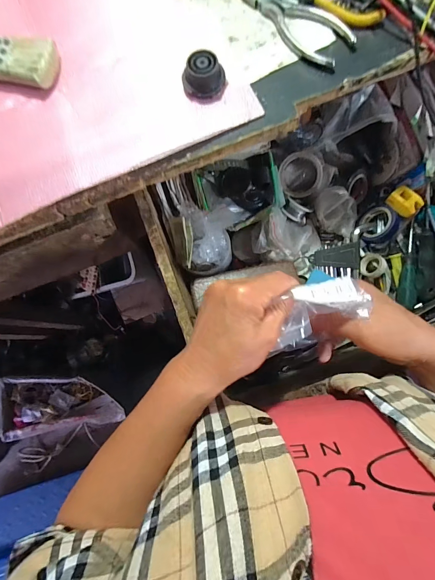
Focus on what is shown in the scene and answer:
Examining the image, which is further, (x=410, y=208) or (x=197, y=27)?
(x=410, y=208)

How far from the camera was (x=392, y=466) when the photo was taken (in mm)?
203

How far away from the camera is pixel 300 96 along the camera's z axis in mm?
293

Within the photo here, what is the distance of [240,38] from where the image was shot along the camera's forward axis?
1.002ft

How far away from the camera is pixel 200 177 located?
430 millimetres

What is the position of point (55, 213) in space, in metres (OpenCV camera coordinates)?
(-0.158, -0.075, 0.302)

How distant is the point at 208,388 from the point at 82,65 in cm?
34.6

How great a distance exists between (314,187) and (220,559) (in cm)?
41.5

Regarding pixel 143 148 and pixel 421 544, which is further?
pixel 143 148

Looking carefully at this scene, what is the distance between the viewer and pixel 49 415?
36.94 inches

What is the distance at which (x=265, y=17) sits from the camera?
1.008 feet

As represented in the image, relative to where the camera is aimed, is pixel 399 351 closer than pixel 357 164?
Yes

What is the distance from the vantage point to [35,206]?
279 millimetres

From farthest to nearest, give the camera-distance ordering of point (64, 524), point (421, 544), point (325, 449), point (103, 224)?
point (103, 224) → point (64, 524) → point (325, 449) → point (421, 544)

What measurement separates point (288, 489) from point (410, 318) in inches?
7.42

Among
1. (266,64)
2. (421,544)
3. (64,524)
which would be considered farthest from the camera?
(266,64)

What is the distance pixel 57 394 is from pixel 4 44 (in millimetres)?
901

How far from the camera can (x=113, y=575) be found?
20.9cm

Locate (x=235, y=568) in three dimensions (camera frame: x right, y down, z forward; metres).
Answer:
(0.009, 0.143, 0.159)

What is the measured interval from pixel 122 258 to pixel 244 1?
614 mm

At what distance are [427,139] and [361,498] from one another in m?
0.401

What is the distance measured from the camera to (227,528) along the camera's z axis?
0.175 metres

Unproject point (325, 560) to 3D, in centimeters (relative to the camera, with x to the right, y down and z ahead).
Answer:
(5.6, 14.1, 16.1)
